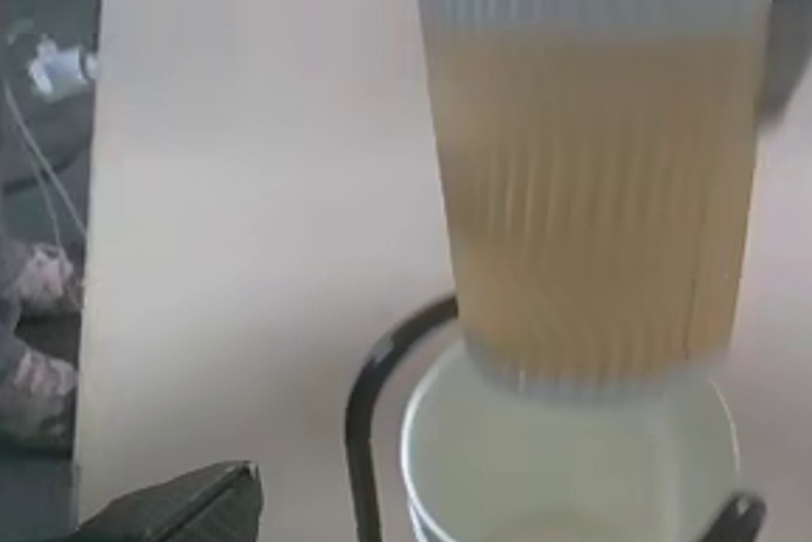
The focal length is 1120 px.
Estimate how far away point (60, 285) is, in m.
1.395
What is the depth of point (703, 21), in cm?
15.8
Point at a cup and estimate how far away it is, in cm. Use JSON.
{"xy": [591, 29], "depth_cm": 15.8}
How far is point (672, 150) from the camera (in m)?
0.170
